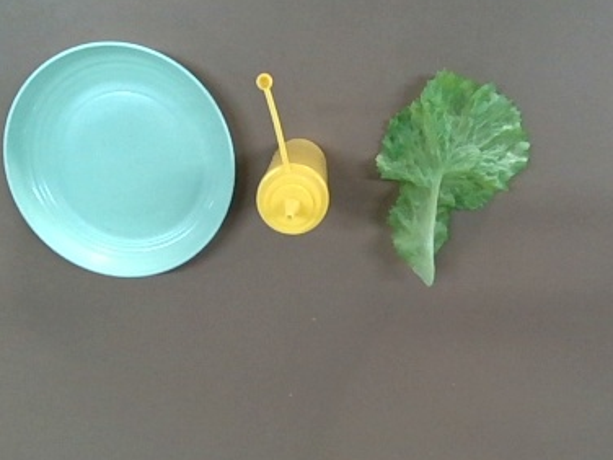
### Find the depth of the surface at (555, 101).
53.0 centimetres

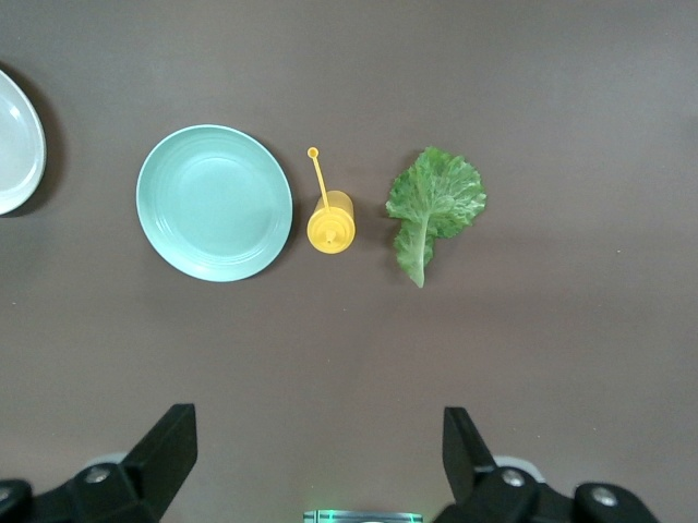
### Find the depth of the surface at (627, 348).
60.4 centimetres

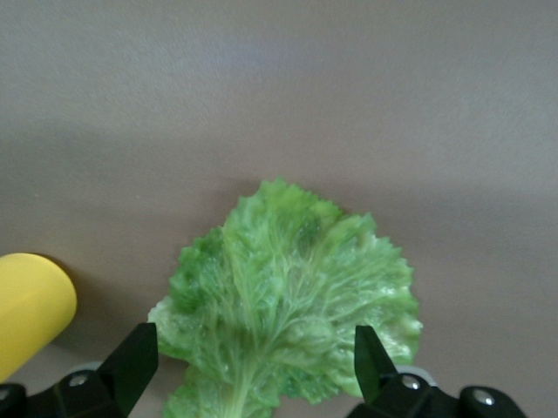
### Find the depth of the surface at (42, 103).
15.3 centimetres

